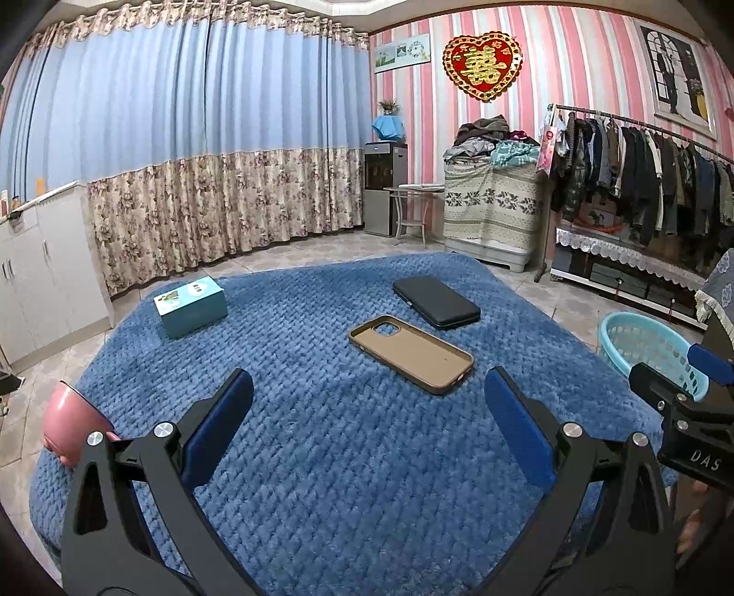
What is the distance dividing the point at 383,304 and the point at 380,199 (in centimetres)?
265.1

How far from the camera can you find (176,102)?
1.485 meters

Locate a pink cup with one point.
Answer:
(69, 422)

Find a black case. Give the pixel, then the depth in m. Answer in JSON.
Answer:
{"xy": [436, 302], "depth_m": 0.408}

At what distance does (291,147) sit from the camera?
2.404m

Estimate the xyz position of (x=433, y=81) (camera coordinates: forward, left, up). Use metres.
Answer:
(2.265, -0.680, 2.158)

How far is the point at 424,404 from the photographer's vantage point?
0.252m

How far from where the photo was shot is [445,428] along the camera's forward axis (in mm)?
222

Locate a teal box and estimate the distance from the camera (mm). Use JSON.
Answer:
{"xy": [190, 304], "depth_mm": 351}

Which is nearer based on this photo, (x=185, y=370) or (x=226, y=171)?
(x=185, y=370)

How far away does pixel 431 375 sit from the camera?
28.4cm

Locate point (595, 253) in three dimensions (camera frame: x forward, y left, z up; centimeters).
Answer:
(153.0, -163.8, 27.5)

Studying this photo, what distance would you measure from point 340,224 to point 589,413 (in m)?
3.036

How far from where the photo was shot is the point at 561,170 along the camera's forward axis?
60.46 inches

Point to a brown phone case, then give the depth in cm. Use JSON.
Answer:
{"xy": [410, 353], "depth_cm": 32.1}

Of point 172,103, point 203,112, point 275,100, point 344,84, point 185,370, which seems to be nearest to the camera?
point 185,370

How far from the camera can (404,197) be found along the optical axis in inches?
108.13

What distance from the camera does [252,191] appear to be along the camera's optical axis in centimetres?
230.3

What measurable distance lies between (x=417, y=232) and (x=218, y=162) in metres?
2.041

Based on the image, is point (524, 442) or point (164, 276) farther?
point (164, 276)

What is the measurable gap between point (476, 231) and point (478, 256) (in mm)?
203
